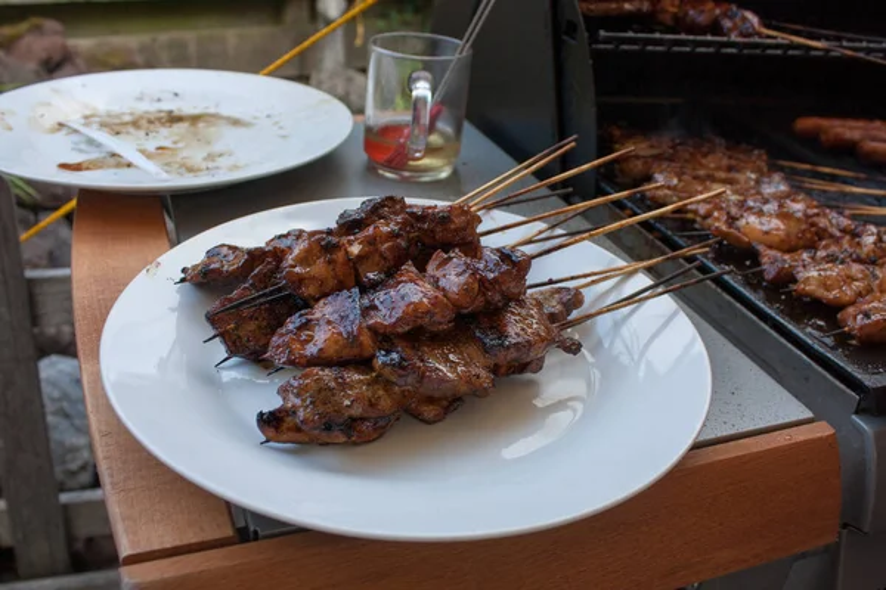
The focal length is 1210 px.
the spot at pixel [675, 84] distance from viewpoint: 99.7 cm
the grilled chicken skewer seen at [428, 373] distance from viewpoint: 56.3 cm
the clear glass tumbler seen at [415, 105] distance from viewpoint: 81.7 cm
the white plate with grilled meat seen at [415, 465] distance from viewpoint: 55.3 cm
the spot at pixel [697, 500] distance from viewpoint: 59.8 cm
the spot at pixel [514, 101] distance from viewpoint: 93.1 cm
